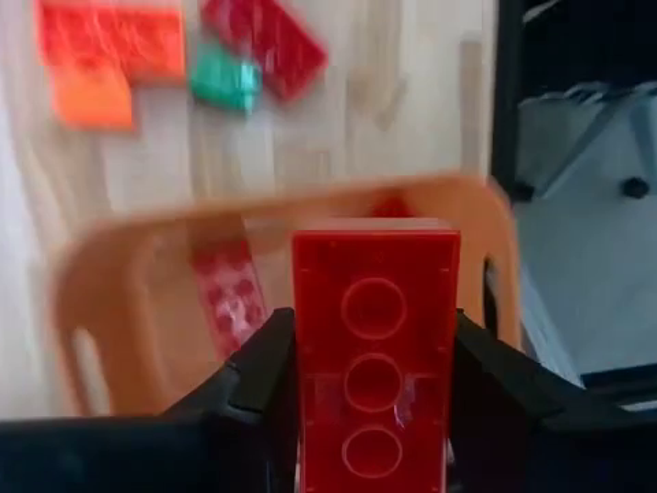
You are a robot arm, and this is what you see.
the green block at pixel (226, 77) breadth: 3 cm
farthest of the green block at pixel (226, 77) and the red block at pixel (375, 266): the green block
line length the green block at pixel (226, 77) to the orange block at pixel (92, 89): 6 cm
